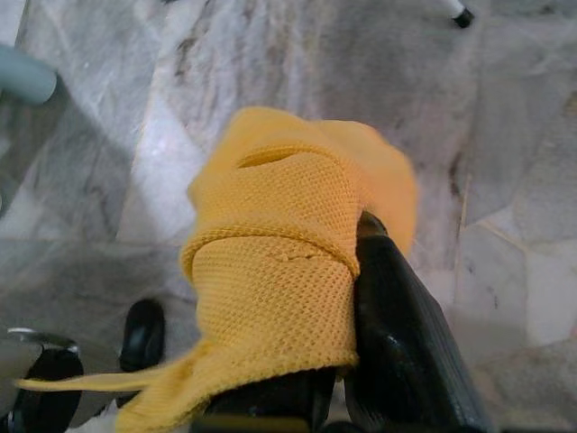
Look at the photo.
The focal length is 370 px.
Along the viewing direction, how far away is the yellow garment @ (279, 271)? 5.8 centimeters
Depth to point (345, 220), please. 6.9 centimeters
How far does point (442, 243) lie from the point of view of this shot? 68.9 centimeters
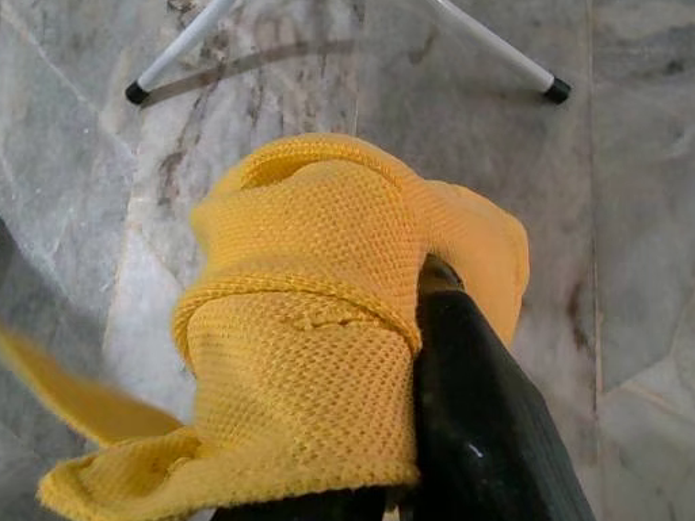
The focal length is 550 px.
Along the viewing direction, how far away is the yellow knitted garment @ (316, 332)? 5.8 centimeters
Depth to point (530, 210), please. 75.0 centimeters
How far does point (244, 65) lie from the point of view of this shot? 83.1 centimeters
